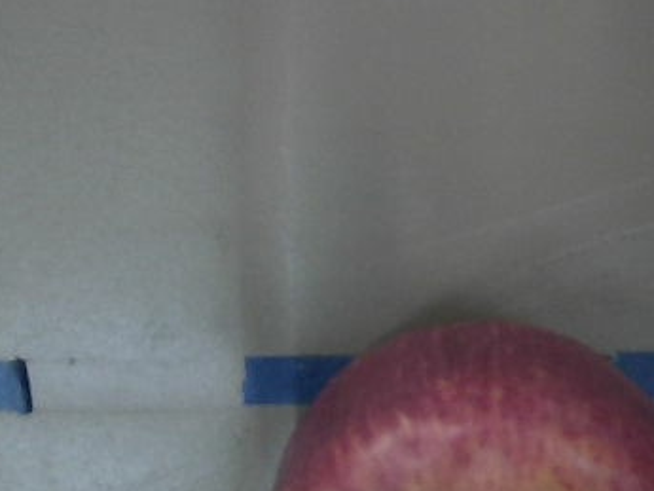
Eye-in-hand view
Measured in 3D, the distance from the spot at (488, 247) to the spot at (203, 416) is 2.6 inches.
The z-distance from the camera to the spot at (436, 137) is 6.8 inches.
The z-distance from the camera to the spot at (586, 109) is 6.8 inches.
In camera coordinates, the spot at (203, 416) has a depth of 7.2 inches.
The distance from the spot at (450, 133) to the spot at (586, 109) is 1.1 inches.
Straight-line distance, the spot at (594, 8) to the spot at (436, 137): 1.6 inches.
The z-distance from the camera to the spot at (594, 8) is 6.7 inches.
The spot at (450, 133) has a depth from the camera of 6.8 inches.
